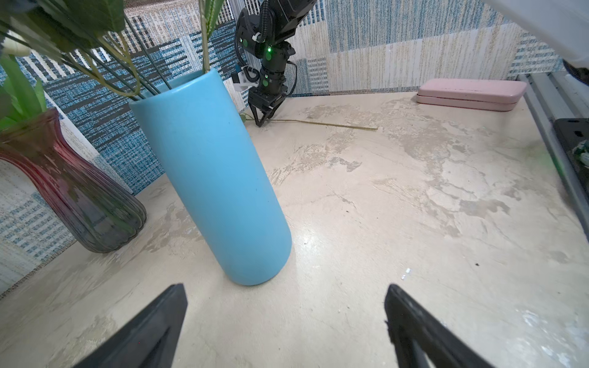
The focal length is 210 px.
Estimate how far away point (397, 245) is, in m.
0.247
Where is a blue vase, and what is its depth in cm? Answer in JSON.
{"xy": [189, 119], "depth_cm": 14.8}
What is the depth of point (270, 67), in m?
0.480
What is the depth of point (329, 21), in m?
0.586
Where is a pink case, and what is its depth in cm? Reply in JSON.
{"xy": [471, 93], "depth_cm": 39.8}
